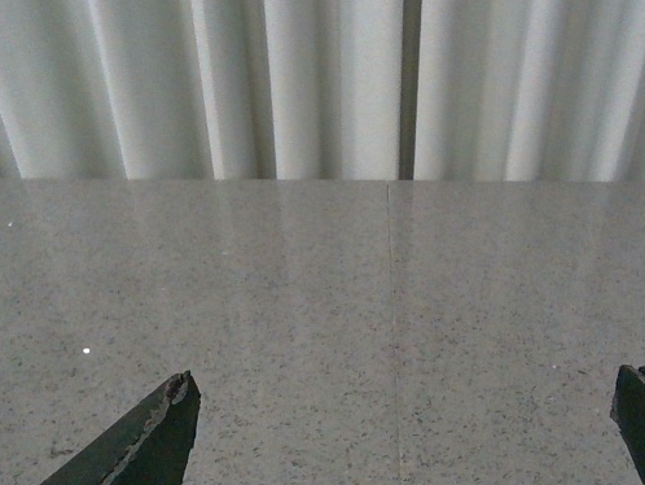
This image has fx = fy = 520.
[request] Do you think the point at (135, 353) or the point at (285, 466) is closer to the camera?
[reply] The point at (285, 466).
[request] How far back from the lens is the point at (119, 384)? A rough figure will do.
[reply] About 34 cm.
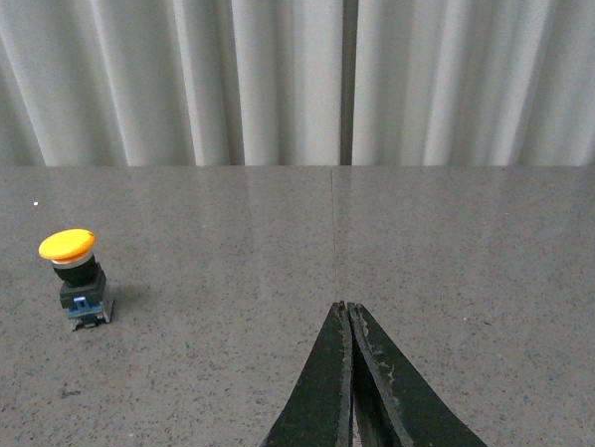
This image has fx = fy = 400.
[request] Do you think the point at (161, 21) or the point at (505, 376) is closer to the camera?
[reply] The point at (505, 376).
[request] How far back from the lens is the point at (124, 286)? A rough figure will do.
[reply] About 38 cm.
